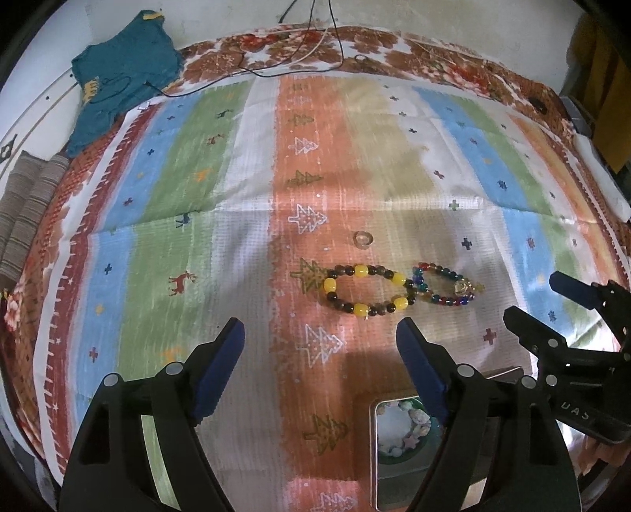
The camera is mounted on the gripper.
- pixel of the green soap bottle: green soap bottle not visible
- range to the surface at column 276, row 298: 22.0cm
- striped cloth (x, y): column 197, row 221
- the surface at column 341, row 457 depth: 15.6cm
